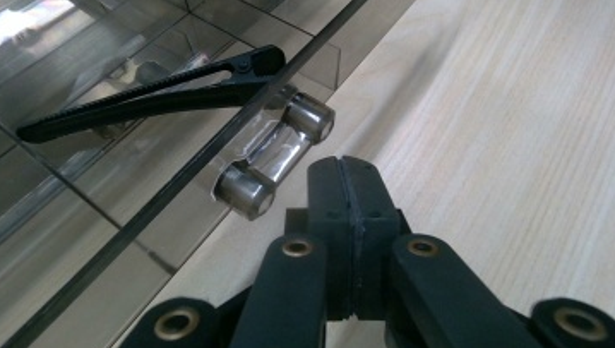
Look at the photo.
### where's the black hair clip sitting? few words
in the clear container

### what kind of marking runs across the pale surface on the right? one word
streaks

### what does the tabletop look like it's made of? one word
wood

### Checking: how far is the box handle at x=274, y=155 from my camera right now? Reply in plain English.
Around 8.3 centimeters.

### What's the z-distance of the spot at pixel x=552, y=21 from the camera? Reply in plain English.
Around 17.6 centimeters.

